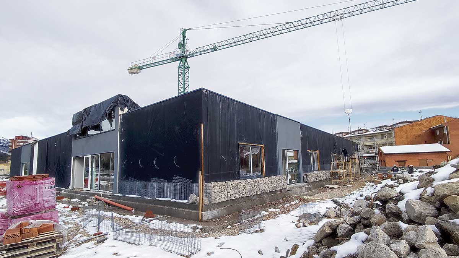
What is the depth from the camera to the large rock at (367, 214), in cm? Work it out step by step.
Opposite edges: (360, 214), (374, 213)
Real size across the line of sight ≈ 27.5 cm
Apparent size = √((374 - 360)² + (214 - 213)²) = 14 px
Focal length ≈ 250 px
Distance from the camera = focal length · real size / apparent size = 250 · 27.5 / 14 = 491.1 cm
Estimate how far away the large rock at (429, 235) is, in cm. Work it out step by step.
Opposite edges: (415, 246), (440, 246)
Real size across the line of sight ≈ 31.2 cm
Apparent size = 440 - 415 = 25 px
Distance from the camera = focal length · real size / apparent size = 250 · 31.2 / 25 = 312.0 cm
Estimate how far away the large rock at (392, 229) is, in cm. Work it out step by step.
Opposite edges: (380, 228), (402, 230)
Real size across the line of sight ≈ 33.5 cm
Apparent size = √((402 - 380)² + (230 - 228)²) = 22 px
Distance from the camera = focal length · real size / apparent size = 250 · 33.5 / 22 = 380.7 cm
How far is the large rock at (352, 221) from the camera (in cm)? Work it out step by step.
Opposite edges: (343, 220), (360, 218)
Real size across the line of sight ≈ 30.3 cm
Apparent size = √((360 - 343)² + (220 - 218)²) = 17 px
Distance from the camera = focal length · real size / apparent size = 250 · 30.3 / 17 = 445.6 cm
